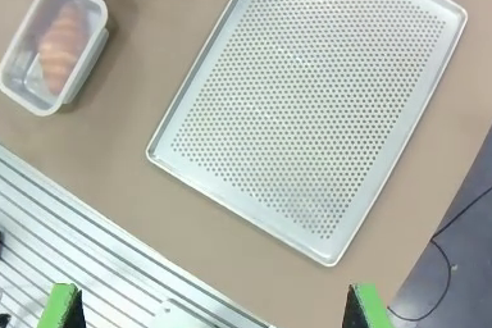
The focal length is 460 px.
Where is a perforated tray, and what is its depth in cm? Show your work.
Position in the image: (290, 122)
Opposite edges: (211, 33), (405, 143)
Apparent span = √((405 - 211)² + (143 - 33)²) = 223 px
True span ≈ 30.9 cm
Depth = focal length · true span / apparent span = 460 · 30.9 / 223 = 63.7 cm
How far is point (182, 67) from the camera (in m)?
0.657
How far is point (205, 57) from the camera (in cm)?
64.8
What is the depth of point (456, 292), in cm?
139.2
